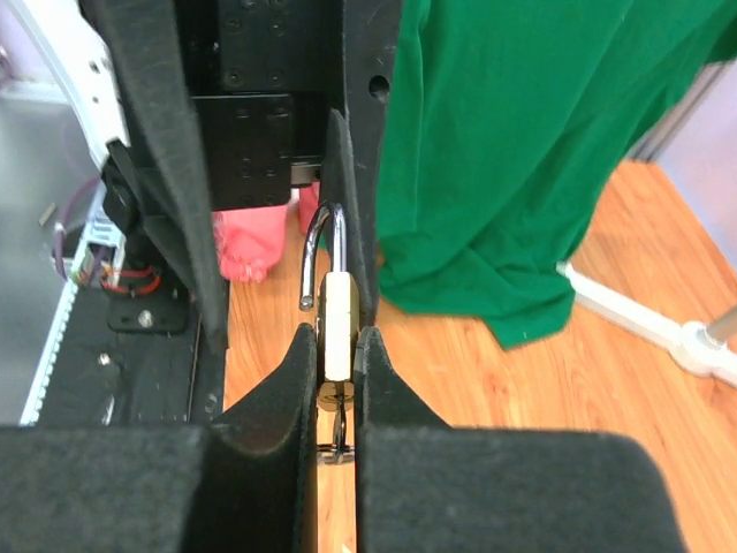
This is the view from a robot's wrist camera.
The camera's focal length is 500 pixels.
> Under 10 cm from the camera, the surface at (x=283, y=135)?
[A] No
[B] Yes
A
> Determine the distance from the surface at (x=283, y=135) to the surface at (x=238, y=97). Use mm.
22 mm.
